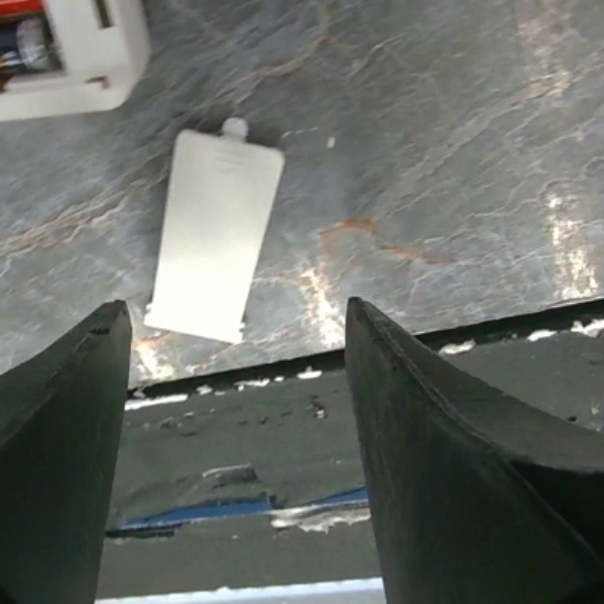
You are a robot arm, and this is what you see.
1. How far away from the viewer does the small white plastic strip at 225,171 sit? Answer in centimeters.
14.7
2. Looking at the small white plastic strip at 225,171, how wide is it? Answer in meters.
0.024
